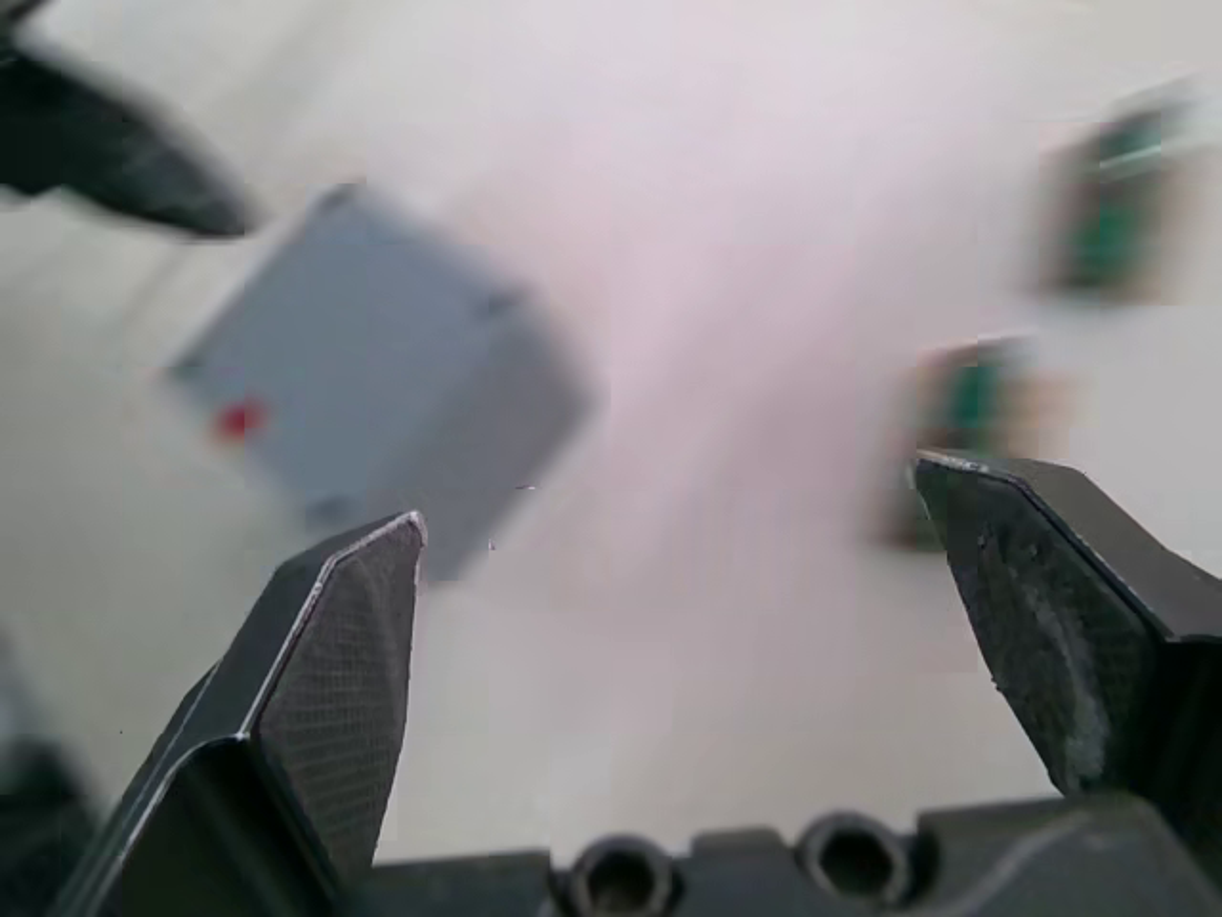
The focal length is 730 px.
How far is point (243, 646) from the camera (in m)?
0.067
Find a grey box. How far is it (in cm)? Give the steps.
Pixel: (447, 400)
Edge pixels: (262, 271), (516, 496)
Apparent size = √((516 − 262)² + (496 − 271)²) = 339 px
Physical size ≈ 8.3 cm
Distance = focal length × physical size / apparent size = 730 × 8.3 / 339 = 17.9 cm
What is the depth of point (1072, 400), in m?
0.167
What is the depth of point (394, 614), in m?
0.090
